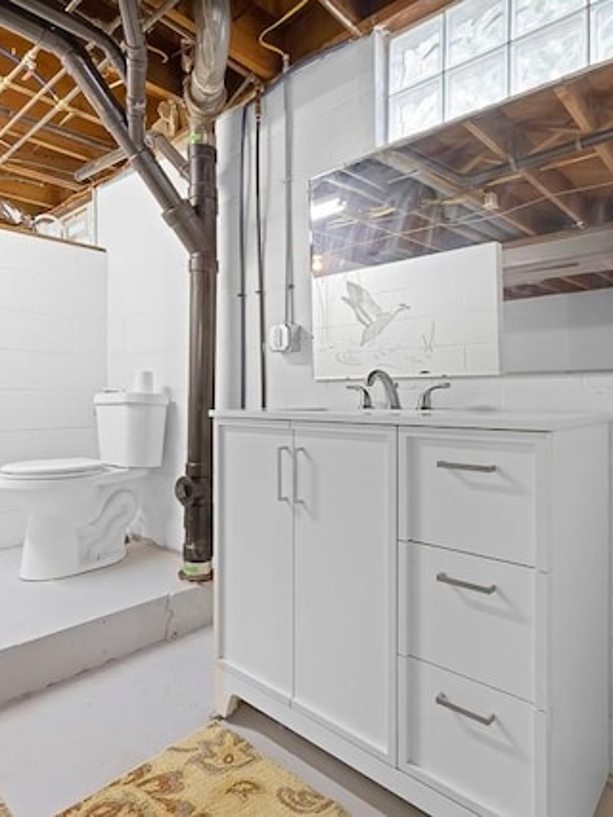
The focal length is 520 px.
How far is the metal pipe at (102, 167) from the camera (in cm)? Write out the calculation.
Endpoints: (74, 180), (123, 152)
True span ≈ 34.1 cm
Span in the image = √((123 − 74)² + (180 − 152)²) = 56 px
Distance from the camera = focal length × true span / span in the image = 520 × 34.1 / 56 = 316.6 cm
